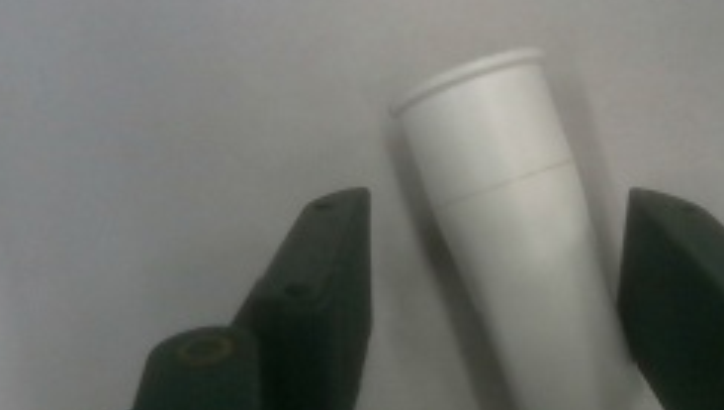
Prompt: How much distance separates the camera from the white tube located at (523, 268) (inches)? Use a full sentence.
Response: The scene depth at the white tube located at (523, 268) is 3.7 in.

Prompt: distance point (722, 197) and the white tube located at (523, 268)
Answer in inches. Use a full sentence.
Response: The distance from point (722, 197) to the white tube located at (523, 268) is 1.8 in.

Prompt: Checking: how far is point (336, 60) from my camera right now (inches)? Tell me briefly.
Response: The z-distance from the camera to point (336, 60) is 4.7 in.

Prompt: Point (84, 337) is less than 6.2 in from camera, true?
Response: Yes

